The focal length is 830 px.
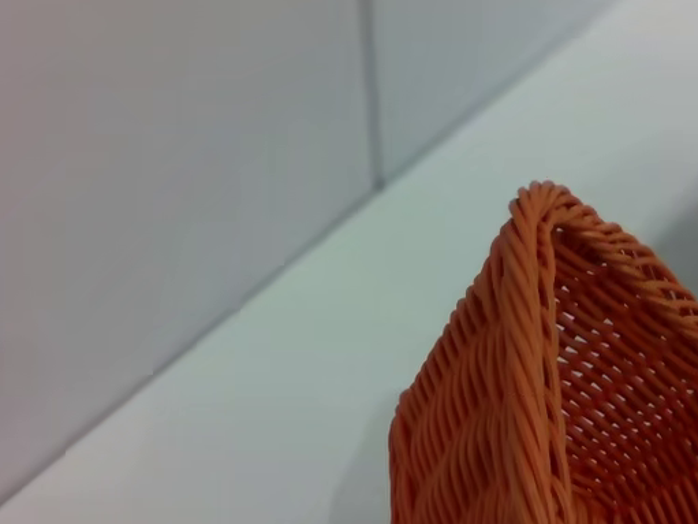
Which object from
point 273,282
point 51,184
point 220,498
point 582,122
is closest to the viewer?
point 51,184

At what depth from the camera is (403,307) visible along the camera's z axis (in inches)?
19.69

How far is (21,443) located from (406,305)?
0.750 ft

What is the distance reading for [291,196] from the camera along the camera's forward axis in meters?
0.506

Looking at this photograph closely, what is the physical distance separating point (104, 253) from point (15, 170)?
0.240ft

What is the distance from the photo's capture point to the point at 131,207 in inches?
16.19

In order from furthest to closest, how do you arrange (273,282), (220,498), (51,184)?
(273,282), (220,498), (51,184)

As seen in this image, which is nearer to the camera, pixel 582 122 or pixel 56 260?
pixel 56 260

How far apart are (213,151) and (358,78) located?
4.47 inches

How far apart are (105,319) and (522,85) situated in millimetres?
367

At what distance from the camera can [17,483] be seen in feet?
1.450

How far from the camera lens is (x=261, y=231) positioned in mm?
500

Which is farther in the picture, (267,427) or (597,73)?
(597,73)

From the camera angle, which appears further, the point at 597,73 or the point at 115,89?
the point at 597,73

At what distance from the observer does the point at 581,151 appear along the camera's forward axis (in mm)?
579

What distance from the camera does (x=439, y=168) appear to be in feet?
1.912

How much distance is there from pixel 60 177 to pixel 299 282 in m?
0.189

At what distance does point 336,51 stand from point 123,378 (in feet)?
0.726

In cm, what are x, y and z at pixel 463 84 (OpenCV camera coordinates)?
(8.0, -12.4, 59.3)

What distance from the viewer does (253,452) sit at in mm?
442

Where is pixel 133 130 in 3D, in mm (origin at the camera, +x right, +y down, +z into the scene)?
(-101, -61, 390)

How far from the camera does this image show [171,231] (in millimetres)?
441

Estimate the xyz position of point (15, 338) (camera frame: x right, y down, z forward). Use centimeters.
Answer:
(-15.9, 3.7, 39.4)
